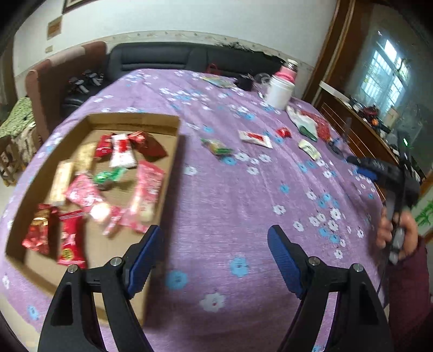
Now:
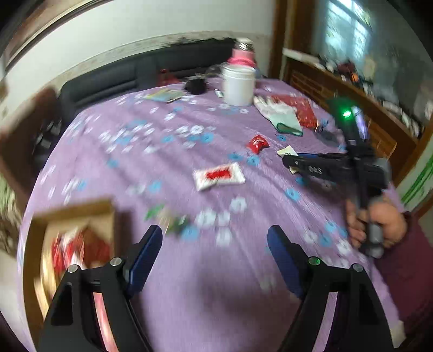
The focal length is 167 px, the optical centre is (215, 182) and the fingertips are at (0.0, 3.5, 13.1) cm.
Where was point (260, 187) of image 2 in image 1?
[281, 155]
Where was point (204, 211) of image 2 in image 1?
[241, 153]
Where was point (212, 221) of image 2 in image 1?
[246, 159]
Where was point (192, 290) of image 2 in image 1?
[224, 194]
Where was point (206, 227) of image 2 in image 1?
[241, 161]
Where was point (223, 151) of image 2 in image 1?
[259, 127]
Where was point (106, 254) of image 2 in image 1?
[164, 155]
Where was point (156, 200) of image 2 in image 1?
[208, 136]
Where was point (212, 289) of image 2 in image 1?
[239, 198]
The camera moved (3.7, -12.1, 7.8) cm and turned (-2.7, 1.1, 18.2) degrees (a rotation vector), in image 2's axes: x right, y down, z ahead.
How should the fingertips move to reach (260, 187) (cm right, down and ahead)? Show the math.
In image 1: (281, 155)
Lens distortion: too large to triangulate
Depth ≈ 25.0 cm
Right of the camera ≈ 7.0 cm
Down from the camera ≈ 0.9 cm
Offset = (right, down, depth) - fingertips = (7.0, 0.9, 25.0) - (0.0, 3.5, 13.1) = (7.0, -2.6, 11.9) cm
Between the fingers? no
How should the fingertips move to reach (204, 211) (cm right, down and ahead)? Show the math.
In image 1: (241, 153)
Lens distortion: small
With the camera's turn undone = (241, 153) rotated by (2.7, -1.1, -18.2) degrees = (226, 139)
Disparity in y = 139 - 211 = -72 px
Pixels from centre = 139 - 182 = -43 px
Depth = (focal length · move down - pixels from centre · move ahead) / disparity = (167 · (-12.1) - (-43) · 7.8) / (-72) = (-2020.7 - (-335.4)) / (-72) = -1685.3 / (-72) = 23.4 cm
Right of the camera ≈ -1.5 cm
Down from the camera ≈ 4.2 cm
Offset = (right, down, depth) - fingertips = (-1.5, 4.2, 23.4) - (0.0, 3.5, 13.1) = (-1.5, 0.7, 10.3) cm
Between the fingers? no
